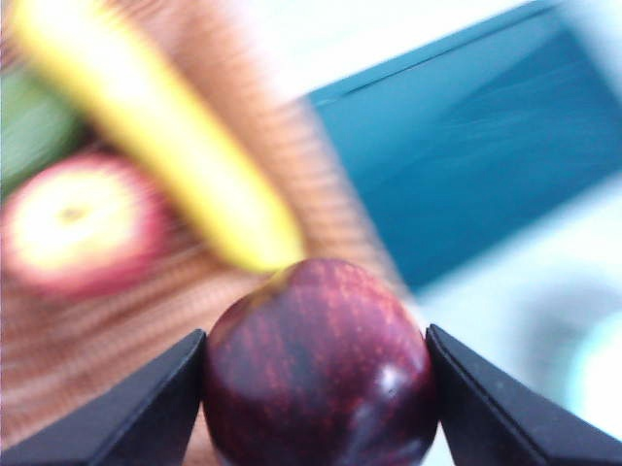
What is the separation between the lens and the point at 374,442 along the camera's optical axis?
0.10 metres

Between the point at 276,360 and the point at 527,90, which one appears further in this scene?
the point at 527,90

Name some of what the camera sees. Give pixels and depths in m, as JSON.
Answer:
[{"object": "plum", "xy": [319, 365], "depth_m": 0.097}]

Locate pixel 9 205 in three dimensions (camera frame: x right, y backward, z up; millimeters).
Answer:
(-143, -204, 13)

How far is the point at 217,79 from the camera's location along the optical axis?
261 mm

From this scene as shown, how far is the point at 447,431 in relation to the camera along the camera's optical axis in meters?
0.11

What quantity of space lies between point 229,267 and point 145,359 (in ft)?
0.23

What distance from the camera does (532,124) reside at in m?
0.34

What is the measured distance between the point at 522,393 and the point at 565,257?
279 millimetres

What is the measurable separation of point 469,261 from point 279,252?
0.471 feet

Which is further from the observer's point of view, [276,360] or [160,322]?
[160,322]

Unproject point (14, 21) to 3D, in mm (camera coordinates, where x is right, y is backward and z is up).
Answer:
(-142, -204, 99)

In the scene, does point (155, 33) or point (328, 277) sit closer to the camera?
point (328, 277)

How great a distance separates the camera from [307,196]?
0.24 m

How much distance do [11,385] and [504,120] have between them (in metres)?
0.36

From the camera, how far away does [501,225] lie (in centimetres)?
32.0

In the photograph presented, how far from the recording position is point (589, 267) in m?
0.33

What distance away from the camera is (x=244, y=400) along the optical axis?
3.90 inches
